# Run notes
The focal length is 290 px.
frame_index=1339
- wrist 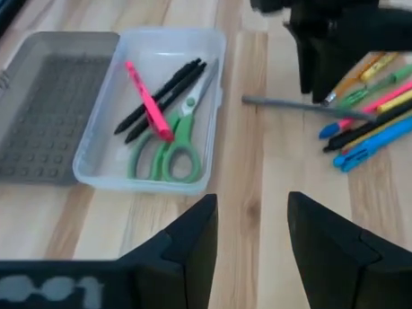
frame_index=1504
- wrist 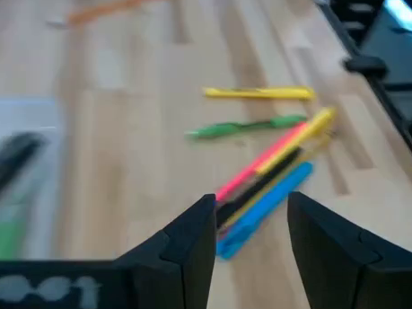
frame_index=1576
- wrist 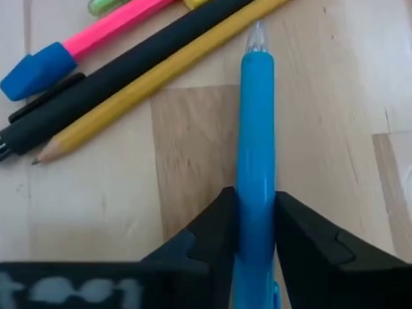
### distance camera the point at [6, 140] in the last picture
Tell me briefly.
Its depth is about 3.2in.

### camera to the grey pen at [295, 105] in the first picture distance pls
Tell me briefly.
It's 13.1in away.

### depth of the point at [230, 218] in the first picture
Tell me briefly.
Roughly 11.1in from the viewpoint.

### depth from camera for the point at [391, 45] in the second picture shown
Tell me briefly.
Maybe 17.4in.

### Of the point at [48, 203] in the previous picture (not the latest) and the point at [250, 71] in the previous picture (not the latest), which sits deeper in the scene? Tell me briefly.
The point at [250, 71] in the previous picture (not the latest) is the more distant one.

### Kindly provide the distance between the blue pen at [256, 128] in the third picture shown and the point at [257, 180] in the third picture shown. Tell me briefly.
About 0.6in.

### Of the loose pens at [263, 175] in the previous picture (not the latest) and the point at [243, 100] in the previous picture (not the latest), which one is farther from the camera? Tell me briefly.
That's the point at [243, 100] in the previous picture (not the latest).

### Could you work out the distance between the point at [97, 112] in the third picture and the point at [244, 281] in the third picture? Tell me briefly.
Roughly 2.5in in a straight line.

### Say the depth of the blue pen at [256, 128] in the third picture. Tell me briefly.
Approximately 3.2in.

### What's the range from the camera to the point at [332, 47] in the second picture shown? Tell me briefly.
About 16.9in.

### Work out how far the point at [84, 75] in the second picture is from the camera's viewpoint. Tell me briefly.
Somewhere near 14.5in.

